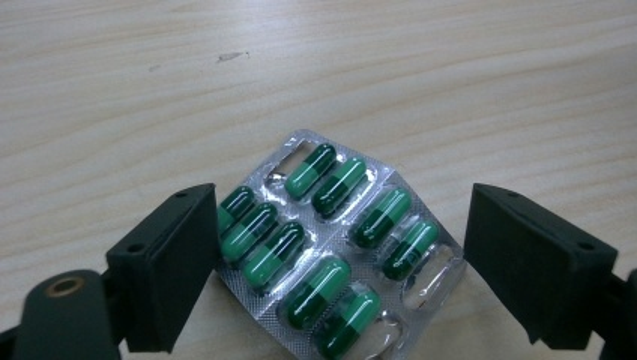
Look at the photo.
camera depth of the spot at x=316, y=266 (centimeters): 9
distance from camera to the wooden table @ x=451, y=90 (centimeters): 14
the spot at x=475, y=137 camera depth (centimeters): 13
